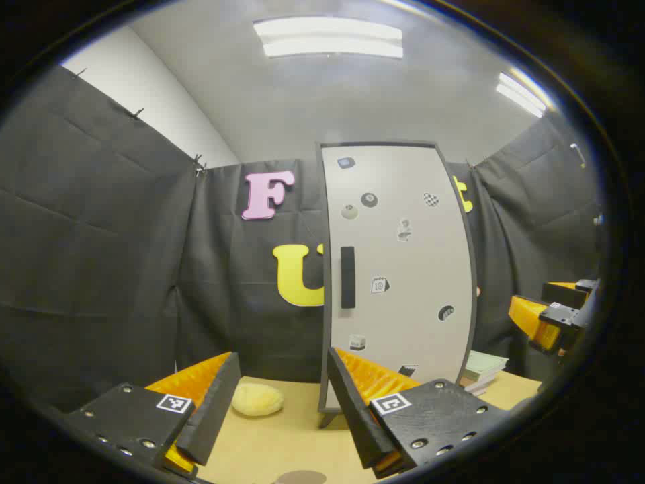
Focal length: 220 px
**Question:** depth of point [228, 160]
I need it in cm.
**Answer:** It's about 248.4 centimeters away.

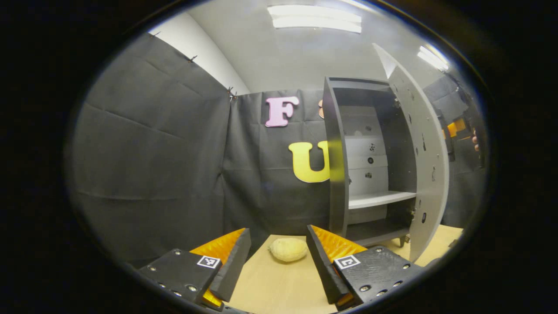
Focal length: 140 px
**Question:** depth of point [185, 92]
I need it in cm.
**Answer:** It's about 70.5 centimeters away.

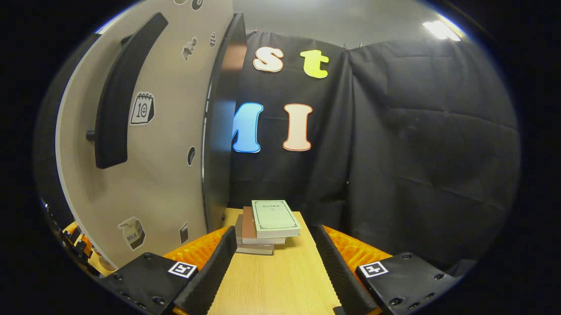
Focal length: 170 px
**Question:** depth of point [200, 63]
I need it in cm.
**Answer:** It's about 23.3 centimeters away.

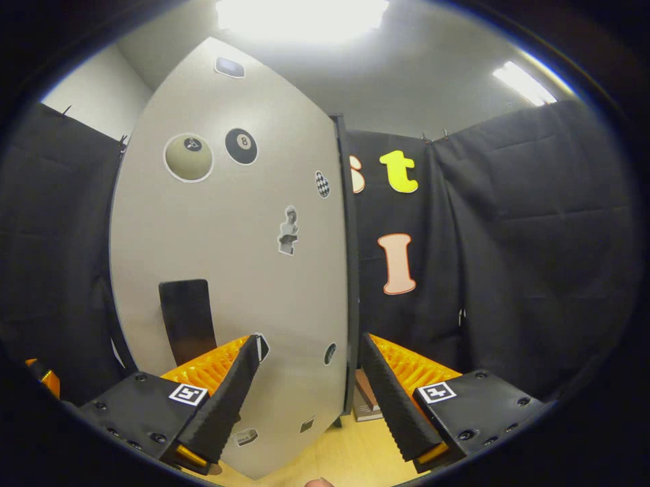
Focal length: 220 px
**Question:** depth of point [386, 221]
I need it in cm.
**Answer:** It's about 89.3 centimeters away.

